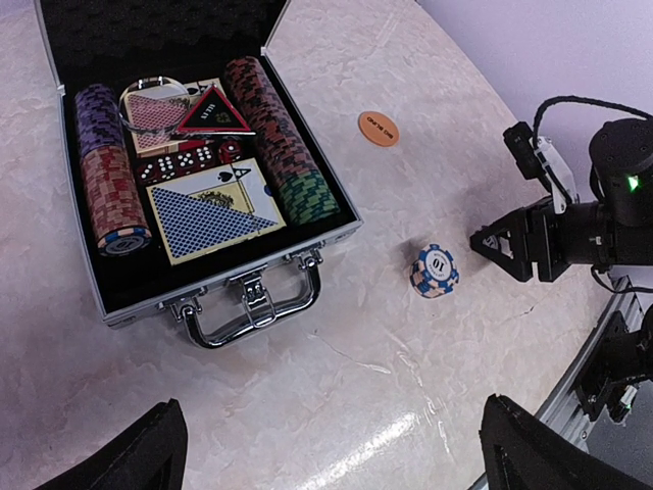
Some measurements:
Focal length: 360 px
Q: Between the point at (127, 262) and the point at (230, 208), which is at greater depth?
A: I think the point at (230, 208).
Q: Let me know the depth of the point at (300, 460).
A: It's roughly 227 millimetres from the lens.
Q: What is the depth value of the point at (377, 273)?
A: 311 millimetres, roughly.
